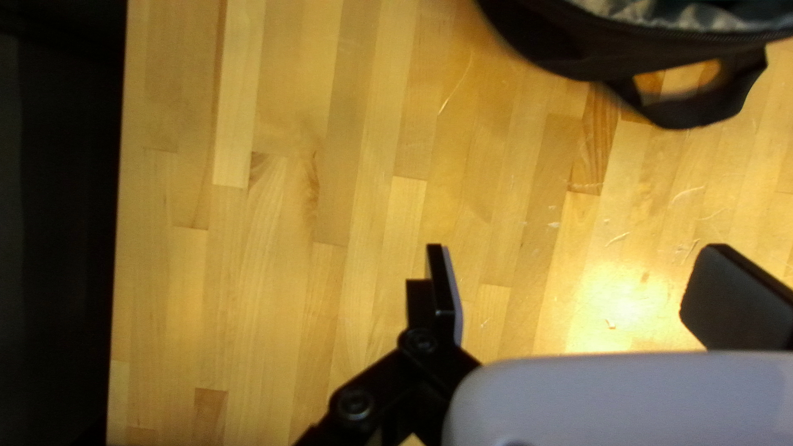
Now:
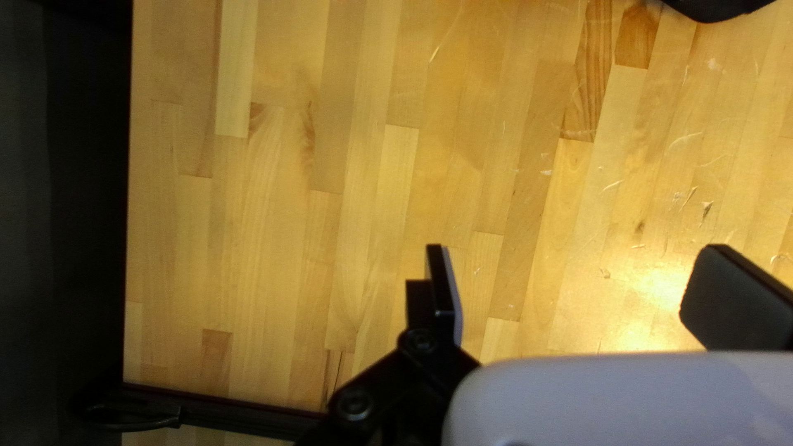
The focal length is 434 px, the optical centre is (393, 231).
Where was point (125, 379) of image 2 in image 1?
[109, 443]
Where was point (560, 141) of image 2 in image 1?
[568, 194]
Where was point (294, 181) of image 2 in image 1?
[297, 232]
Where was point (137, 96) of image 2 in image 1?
[127, 144]
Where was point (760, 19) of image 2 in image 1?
[757, 80]
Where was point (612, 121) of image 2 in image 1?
[618, 175]
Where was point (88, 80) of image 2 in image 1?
[65, 115]
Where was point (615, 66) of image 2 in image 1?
[621, 121]
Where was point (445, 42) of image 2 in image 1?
[454, 95]
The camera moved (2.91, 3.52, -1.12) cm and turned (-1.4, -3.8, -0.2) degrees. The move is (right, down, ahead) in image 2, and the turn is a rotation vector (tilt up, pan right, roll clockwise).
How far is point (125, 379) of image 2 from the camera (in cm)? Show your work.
Match in image 1: (109, 443)
Lens distortion: small
With the camera's turn undone = (109, 443) rotated by (1.4, 3.8, 0.2) degrees = (151, 421)
Parallax in y = 421 − 379 = 42 px
Pixels from centre = 421 − 231 = 190 px
Depth = (focal length × move down − pixels from centre × move ahead) ÷ parallax = (434 × 3.52 − 190 × (-1.12)) ÷ 42 = (1527.68 − (-212.8)) ÷ 42 = 1740.48 ÷ 42 = 41.4 cm
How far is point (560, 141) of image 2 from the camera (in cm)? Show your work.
Match in image 1: (568, 194)
Lens distortion: small
With the camera's turn undone = (568, 194) rotated by (1.4, 3.8, 0.2) degrees = (603, 183)
Parallax in x = 603 − 560 = 43 px
Pixels from centre = 603 − 393 = 210 px
Depth = (focal length × move right − pixels from centre × move ahead) ÷ parallax = (434 × 2.91 − 210 × (-1.12)) ÷ 43 = (1262.94 − (-235.2)) ÷ 43 = 1498.14 ÷ 43 = 34.8 cm
